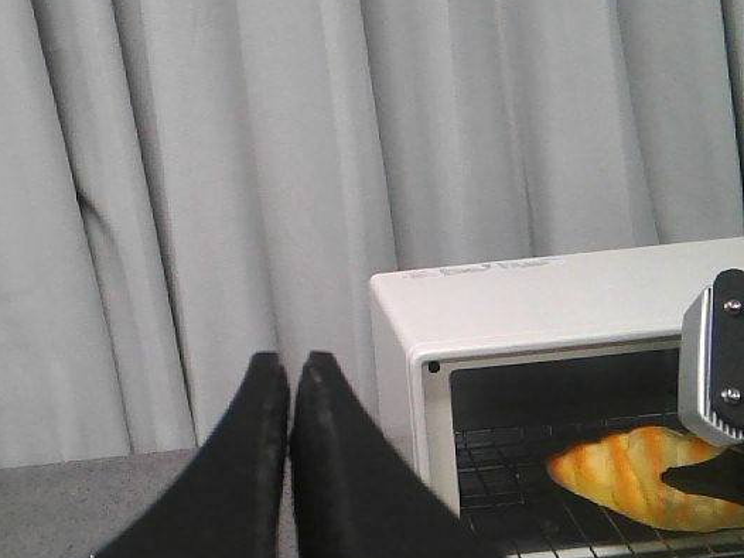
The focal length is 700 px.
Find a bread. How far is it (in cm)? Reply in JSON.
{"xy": [613, 472], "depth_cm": 45.8}
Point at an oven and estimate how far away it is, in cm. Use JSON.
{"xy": [512, 360], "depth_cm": 45.3}
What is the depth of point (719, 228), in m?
0.78
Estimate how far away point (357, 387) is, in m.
0.79
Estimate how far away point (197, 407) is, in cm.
77.2
